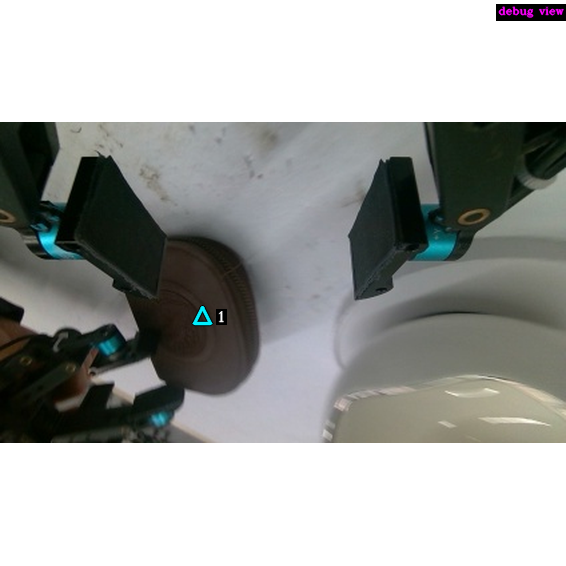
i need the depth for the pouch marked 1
0.182 m
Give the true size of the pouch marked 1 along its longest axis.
0.109 m
